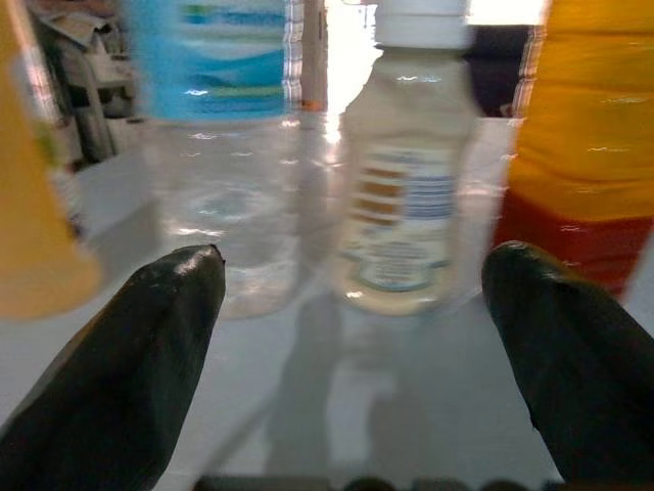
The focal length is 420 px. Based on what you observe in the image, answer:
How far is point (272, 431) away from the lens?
152mm

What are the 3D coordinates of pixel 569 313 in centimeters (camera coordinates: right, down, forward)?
(4.0, 1.2, 7.0)

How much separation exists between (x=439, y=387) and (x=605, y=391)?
113 mm

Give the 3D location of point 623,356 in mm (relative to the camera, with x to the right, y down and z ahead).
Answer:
(43, 17, 62)

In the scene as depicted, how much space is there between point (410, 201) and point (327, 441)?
10.1cm

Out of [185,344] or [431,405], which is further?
[431,405]

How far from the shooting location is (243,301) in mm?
204

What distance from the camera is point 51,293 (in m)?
0.205

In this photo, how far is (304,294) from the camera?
0.743ft

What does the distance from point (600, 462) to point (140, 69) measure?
0.568ft

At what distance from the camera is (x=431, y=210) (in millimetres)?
183

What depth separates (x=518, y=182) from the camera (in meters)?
0.197

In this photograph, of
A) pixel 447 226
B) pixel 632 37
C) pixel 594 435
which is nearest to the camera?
pixel 594 435

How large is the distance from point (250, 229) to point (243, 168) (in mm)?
30

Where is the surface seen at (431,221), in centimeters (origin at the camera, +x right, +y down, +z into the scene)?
(4.5, -1.0, 18.6)

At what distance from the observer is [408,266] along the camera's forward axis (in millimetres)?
196

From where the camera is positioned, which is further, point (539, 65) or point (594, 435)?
point (539, 65)

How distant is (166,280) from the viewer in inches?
2.95

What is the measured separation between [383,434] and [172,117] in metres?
0.140

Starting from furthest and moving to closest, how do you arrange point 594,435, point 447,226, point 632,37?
point 447,226, point 632,37, point 594,435

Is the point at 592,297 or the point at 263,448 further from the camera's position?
the point at 263,448

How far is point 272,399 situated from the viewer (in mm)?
164

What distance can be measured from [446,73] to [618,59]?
0.060 m
